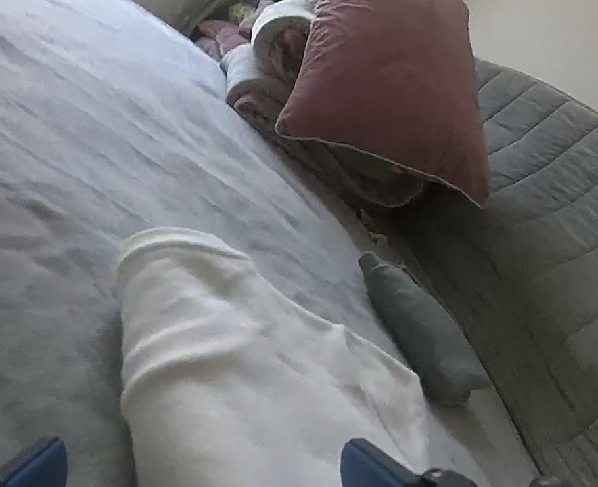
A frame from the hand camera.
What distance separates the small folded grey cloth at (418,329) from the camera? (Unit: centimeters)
54.1 centimeters
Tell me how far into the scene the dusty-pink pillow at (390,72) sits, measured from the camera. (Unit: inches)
33.6 inches
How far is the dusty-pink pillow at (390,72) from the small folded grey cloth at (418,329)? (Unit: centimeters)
50.4 centimeters
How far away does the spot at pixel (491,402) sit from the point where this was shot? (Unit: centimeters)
69.6 centimeters
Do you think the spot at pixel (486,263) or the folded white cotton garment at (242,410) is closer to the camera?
the folded white cotton garment at (242,410)
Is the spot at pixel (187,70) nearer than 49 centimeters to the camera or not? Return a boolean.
false
